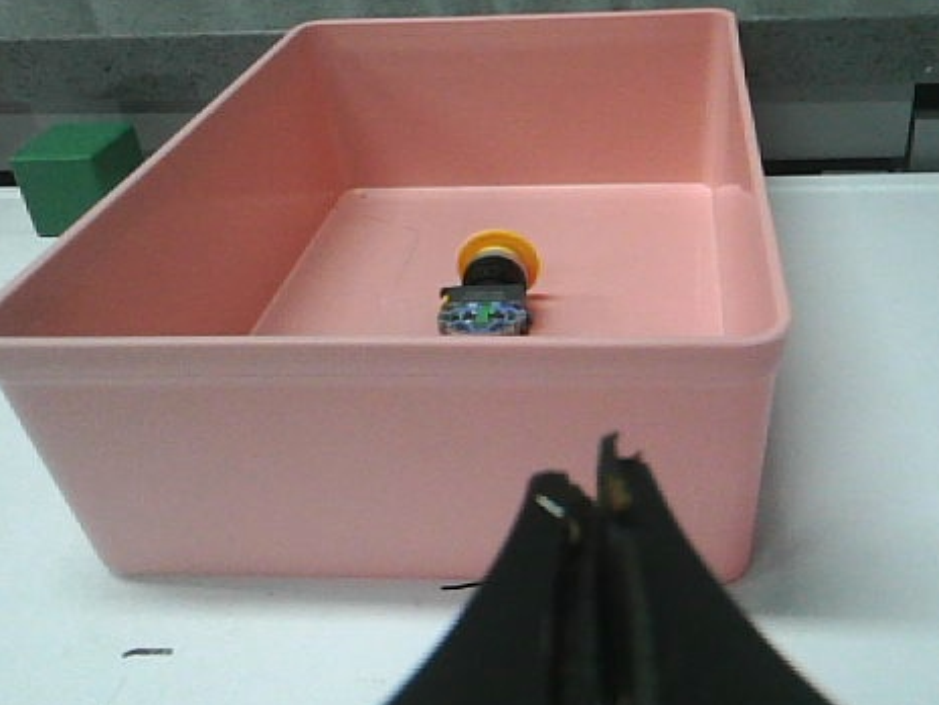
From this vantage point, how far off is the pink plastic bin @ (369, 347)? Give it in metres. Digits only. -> 0.277
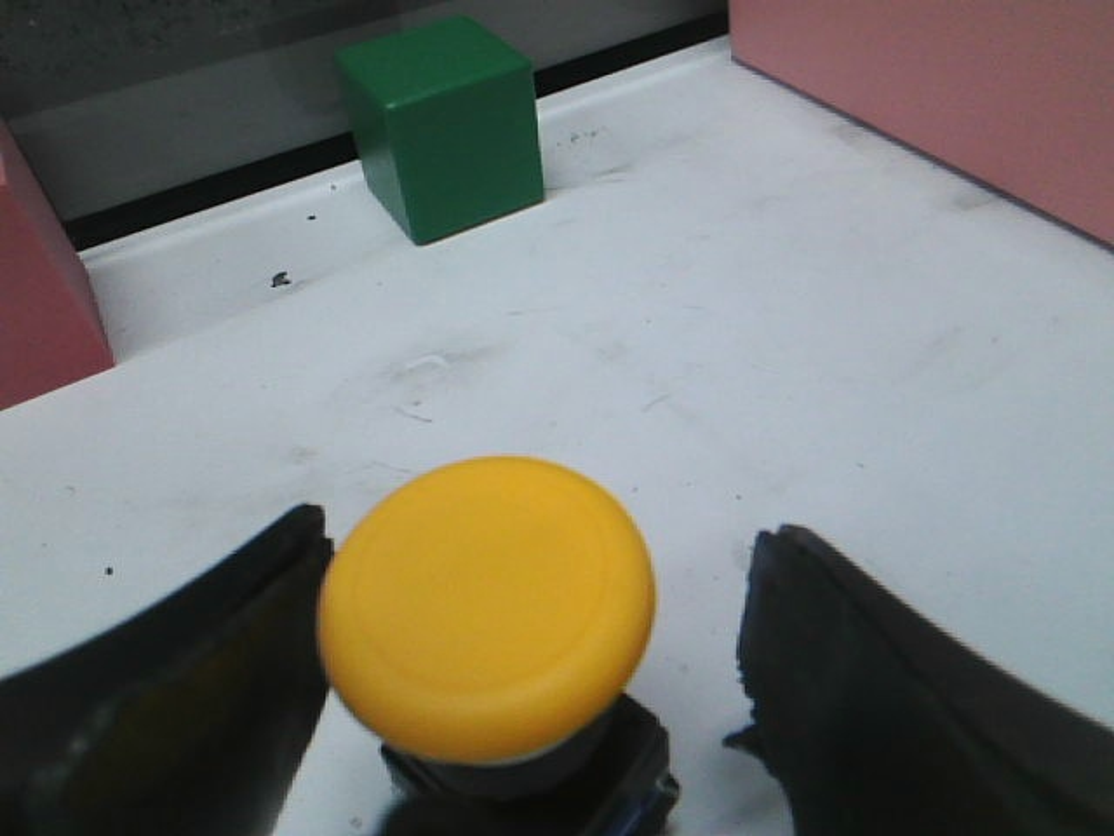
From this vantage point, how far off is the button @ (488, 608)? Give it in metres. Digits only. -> 0.092
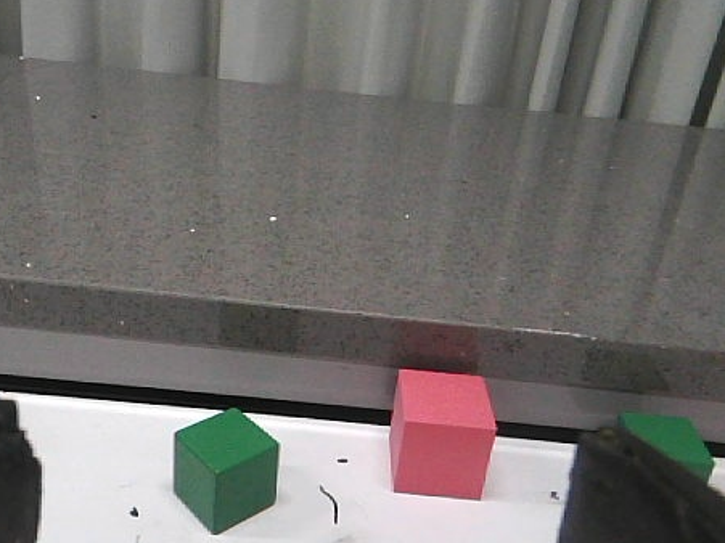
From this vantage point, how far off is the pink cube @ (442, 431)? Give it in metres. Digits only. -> 0.502
